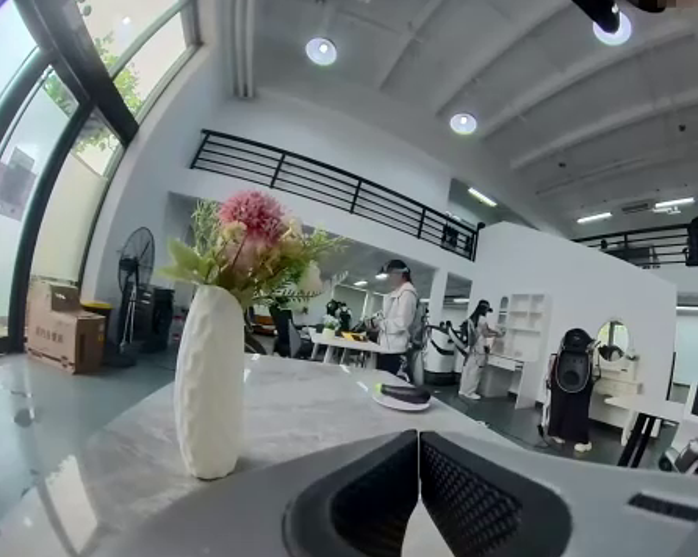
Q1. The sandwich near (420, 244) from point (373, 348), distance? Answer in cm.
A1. Not in the image.

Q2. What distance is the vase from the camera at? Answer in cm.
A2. 21.4 centimeters.

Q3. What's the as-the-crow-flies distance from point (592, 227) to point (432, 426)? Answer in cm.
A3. 914.5 centimeters.

